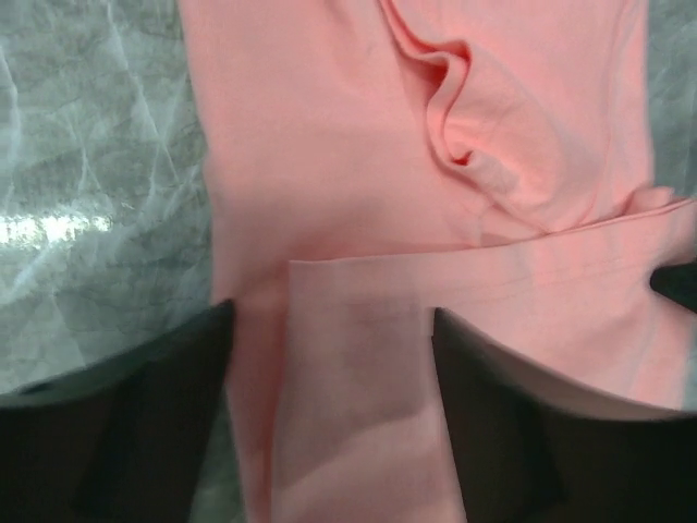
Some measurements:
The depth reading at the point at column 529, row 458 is 0.068 m.
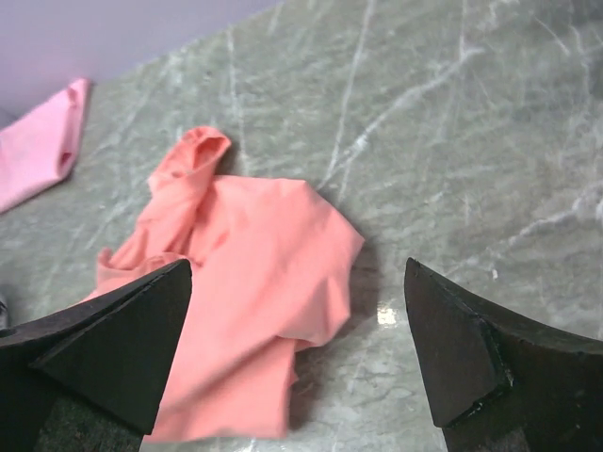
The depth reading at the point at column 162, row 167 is 0.460 m.
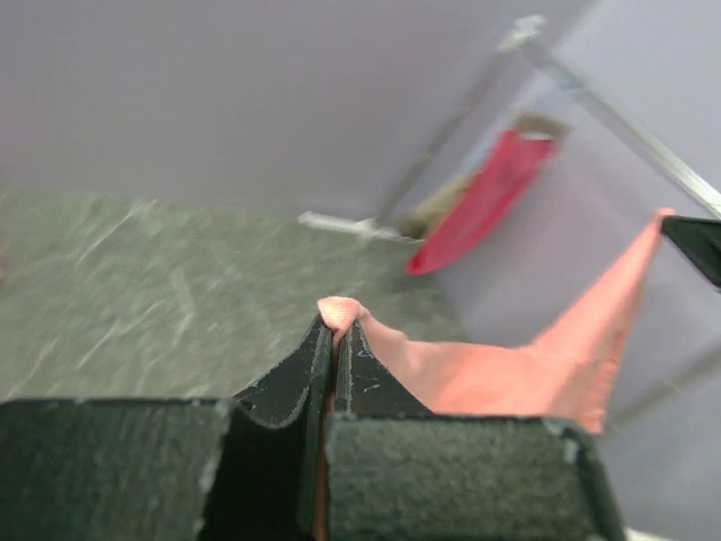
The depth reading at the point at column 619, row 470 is 0.824 m.
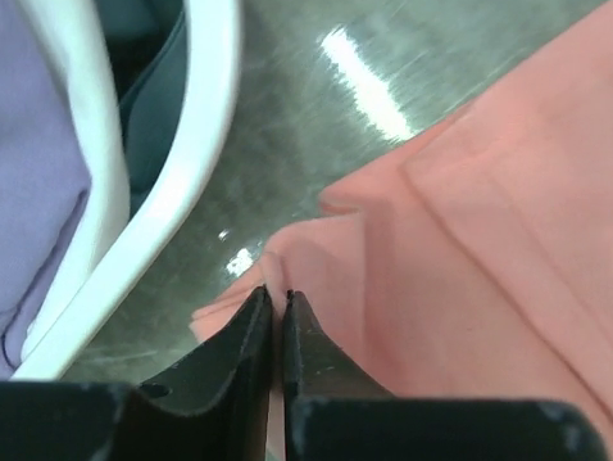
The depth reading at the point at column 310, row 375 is 0.084 m.
